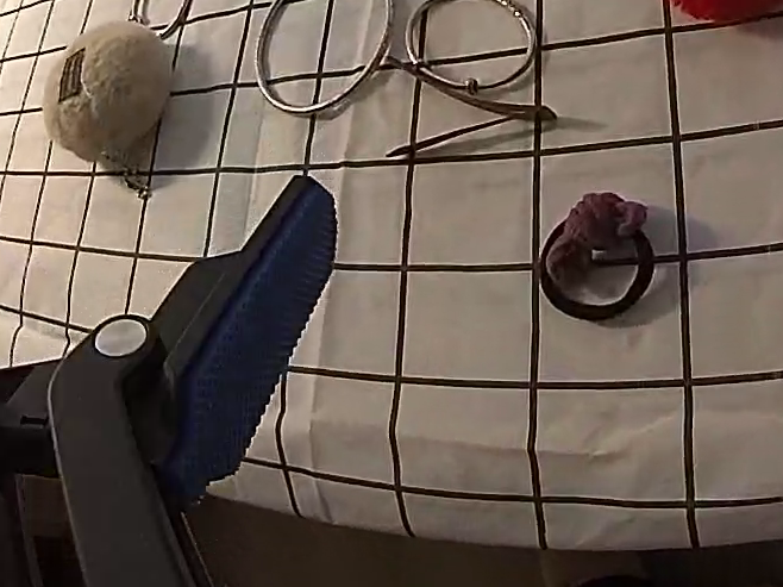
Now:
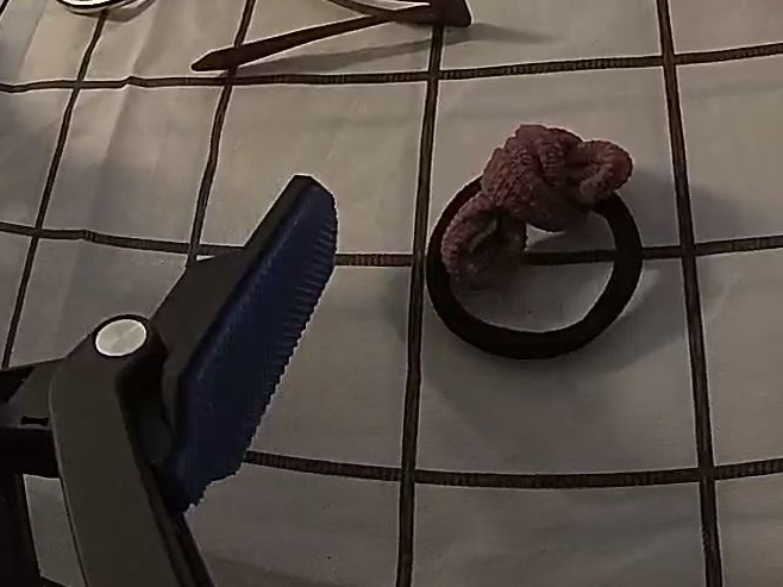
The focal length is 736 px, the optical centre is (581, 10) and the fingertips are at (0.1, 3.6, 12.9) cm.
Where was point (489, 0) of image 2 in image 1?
[567, 100]
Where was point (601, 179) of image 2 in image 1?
[629, 223]
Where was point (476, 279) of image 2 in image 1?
[565, 276]
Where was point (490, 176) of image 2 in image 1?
[569, 224]
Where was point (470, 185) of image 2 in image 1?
[558, 227]
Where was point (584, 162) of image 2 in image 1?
[621, 213]
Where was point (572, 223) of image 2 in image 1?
[616, 246]
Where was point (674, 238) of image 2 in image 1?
[675, 250]
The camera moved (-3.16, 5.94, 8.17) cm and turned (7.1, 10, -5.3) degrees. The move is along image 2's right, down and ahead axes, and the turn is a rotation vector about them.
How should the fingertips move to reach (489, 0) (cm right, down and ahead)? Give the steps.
In image 1: (567, 100)
Lens distortion: small
Corrected for the turn = (567, 100) rotated by (-7.1, -10, 5.3) degrees = (422, 189)
Parallax in y = 189 - 0 = 189 px
Pixels from centre = 189 - 10 = 179 px
Depth = (focal length · move down - pixels from centre · move ahead) / parallax = (736 · 5.94 - 179 · 8.17) / 189 = (4371.84 - 1462.43) / 189 = 2909.41 / 189 = 15.4 cm
Right of the camera = (x - centre x) · depth / focal length = (489 - 581) · 15.4 / 736 = -1.9 cm
Down from the camera = (y - centre y) · depth / focal length = (0 - 10) · 15.4 / 736 = -0.2 cm
From the fingertips = (right, down, depth) - fingertips = (-1.9, -0.2, 15.4) - (0.1, 3.6, 12.9) = (-2.0, -3.8, 2.5) cm
Would the fingertips close on that exact spot? no
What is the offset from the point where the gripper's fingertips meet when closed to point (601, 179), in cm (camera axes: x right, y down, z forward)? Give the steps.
In image 1: (629, 223)
Lens distortion: small
Corrected for the turn = (629, 223) rotated by (-7.1, -10, 5.3) degrees = (474, 326)
Parallax in y = 326 - 179 = 147 px
Pixels from centre = 326 - 10 = 316 px
Depth = (focal length · move down - pixels from centre · move ahead) / parallax = (736 · 5.94 - 316 · 8.17) / 147 = (4371.84 - 2581.72) / 147 = 1790.12 / 147 = 12.2 cm
Right of the camera = (x - centre x) · depth / focal length = (601 - 581) · 12.2 / 736 = 0.3 cm
Down from the camera = (y - centre y) · depth / focal length = (179 - 10) · 12.2 / 736 = 2.8 cm
From the fingertips = (right, down, depth) - fingertips = (0.3, 2.8, 12.2) - (0.1, 3.6, 12.9) = (0.2, -0.8, -0.7) cm
Would the fingertips close on that exact spot? yes
